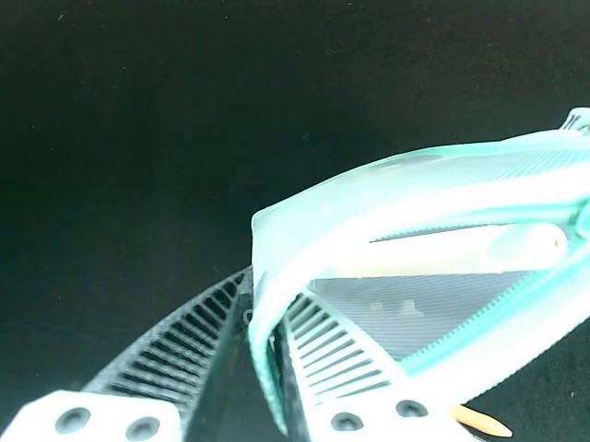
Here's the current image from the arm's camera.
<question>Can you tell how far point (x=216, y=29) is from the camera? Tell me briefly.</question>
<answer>The camera is 355 millimeters from point (x=216, y=29).</answer>
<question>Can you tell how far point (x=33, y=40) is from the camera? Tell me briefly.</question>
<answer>The camera is 353 millimeters from point (x=33, y=40).</answer>
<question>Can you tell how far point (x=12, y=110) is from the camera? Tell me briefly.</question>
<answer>The camera is 342 millimeters from point (x=12, y=110).</answer>
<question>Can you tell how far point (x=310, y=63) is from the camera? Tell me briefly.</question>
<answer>The camera is 345 millimeters from point (x=310, y=63).</answer>
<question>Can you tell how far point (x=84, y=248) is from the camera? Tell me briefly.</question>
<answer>The camera is 314 millimeters from point (x=84, y=248).</answer>
